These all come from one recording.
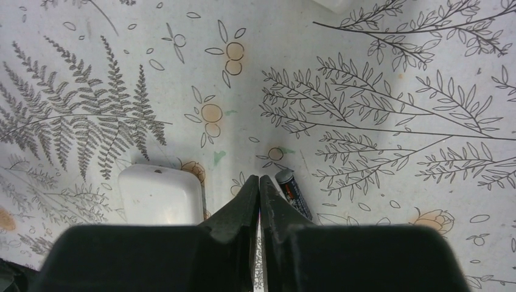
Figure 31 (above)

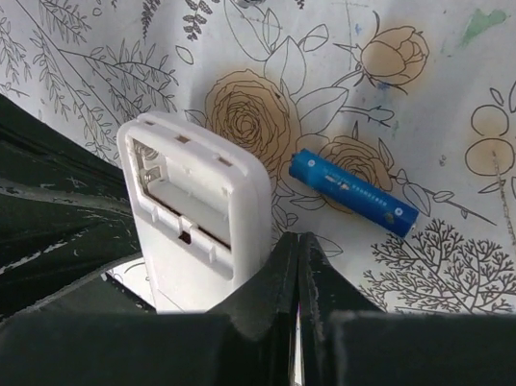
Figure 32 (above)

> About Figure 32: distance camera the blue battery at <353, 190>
Approx. 0.13 m
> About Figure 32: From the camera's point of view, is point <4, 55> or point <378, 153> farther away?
Point <4, 55>
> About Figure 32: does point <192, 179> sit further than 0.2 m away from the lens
No
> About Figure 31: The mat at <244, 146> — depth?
Approx. 0.15 m
